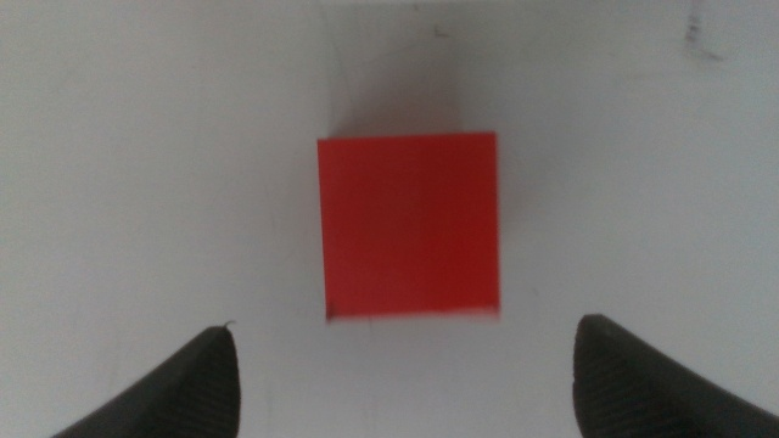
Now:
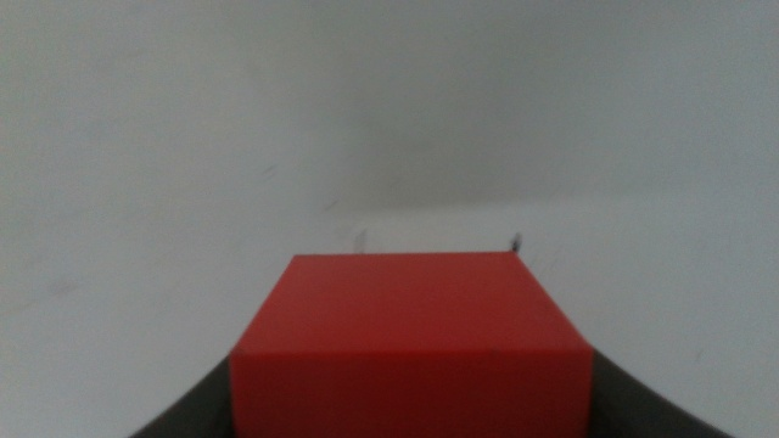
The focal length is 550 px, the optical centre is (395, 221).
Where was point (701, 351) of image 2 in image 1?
out of view
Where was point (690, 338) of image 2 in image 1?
out of view
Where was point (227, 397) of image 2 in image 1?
on the gripper
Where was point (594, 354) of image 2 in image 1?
on the gripper
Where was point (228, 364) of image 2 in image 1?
on the gripper
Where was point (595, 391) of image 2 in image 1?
on the gripper
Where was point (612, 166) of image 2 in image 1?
out of view
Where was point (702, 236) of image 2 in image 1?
out of view
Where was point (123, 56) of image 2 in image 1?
out of view
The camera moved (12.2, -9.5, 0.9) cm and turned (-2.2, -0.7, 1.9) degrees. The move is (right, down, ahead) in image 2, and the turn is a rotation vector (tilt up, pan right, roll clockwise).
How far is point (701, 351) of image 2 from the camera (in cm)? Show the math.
Match in image 1: out of view, so can't triangulate
Depth by eye ≈ 18.8 cm
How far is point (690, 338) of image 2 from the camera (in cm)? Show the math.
Match in image 1: out of view, so can't triangulate
Depth by eye ≈ 18.7 cm
